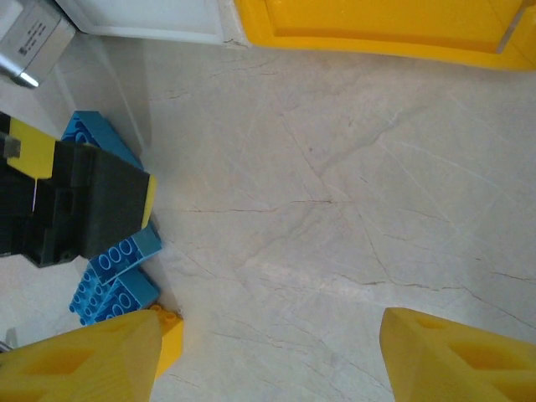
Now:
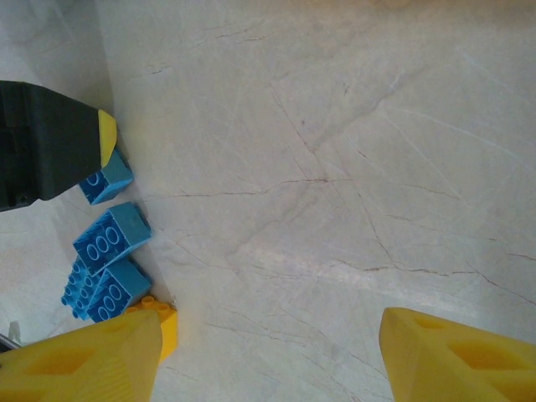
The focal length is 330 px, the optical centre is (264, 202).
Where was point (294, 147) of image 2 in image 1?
[301, 171]
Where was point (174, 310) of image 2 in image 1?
[180, 319]
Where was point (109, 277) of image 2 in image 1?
[119, 286]
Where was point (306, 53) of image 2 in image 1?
[315, 88]
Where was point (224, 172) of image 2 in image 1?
[235, 191]
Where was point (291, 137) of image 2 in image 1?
[299, 162]
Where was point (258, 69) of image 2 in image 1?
[271, 100]
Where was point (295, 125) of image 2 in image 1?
[303, 151]
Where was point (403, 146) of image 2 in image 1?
[400, 174]
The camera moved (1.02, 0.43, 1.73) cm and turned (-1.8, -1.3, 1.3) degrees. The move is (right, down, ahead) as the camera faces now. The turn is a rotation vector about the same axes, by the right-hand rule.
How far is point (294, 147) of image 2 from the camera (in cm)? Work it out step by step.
Match in image 1: (301, 171)
Lens distortion: small
Without the rotation = (301, 171) rotated by (1.8, 1.3, -1.3) degrees = (308, 159)
Parallax in x = 308 - 294 = 14 px
Pixels from centre = 308 - 264 = 44 px
Depth = (focal length · move right - pixels from centre · move ahead) / parallax = (330 · 1.02 - 44 · 1.73) / 14 = (336.6 - 76.12) / 14 = 260.48 / 14 = 18.6 cm
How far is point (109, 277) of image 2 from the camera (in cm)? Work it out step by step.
Match in image 1: (119, 286)
Lens distortion: small
Without the rotation = (119, 286) rotated by (1.8, 1.3, -1.3) degrees = (131, 277)
Parallax in x = 131 - 109 = 22 px
Pixels from centre = 131 - 264 = -133 px
Depth = (focal length · move right - pixels from centre · move ahead) / parallax = (330 · 1.02 - (-133) · 1.73) / 22 = (336.6 - (-230.09)) / 22 = 566.69 / 22 = 25.8 cm
